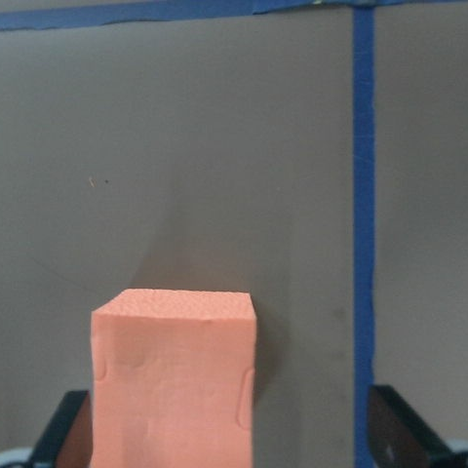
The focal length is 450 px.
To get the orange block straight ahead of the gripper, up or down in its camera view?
up

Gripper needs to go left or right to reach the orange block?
left

